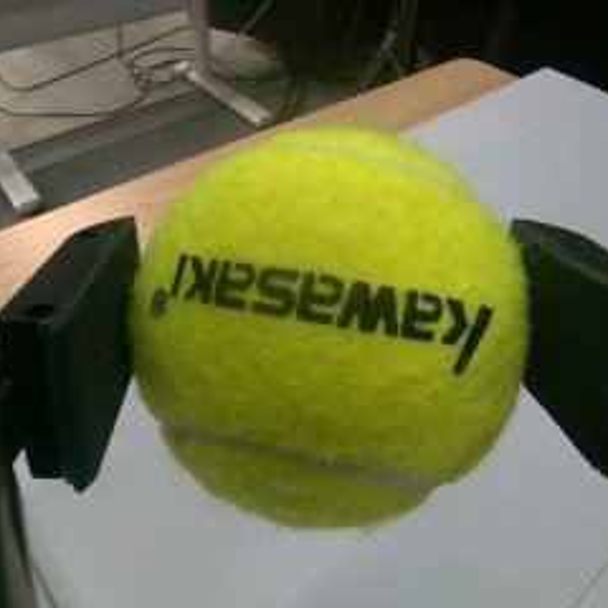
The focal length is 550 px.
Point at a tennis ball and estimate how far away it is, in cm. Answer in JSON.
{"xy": [328, 323], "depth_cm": 8.1}
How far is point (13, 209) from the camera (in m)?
1.467
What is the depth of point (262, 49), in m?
2.225
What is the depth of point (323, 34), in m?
1.794
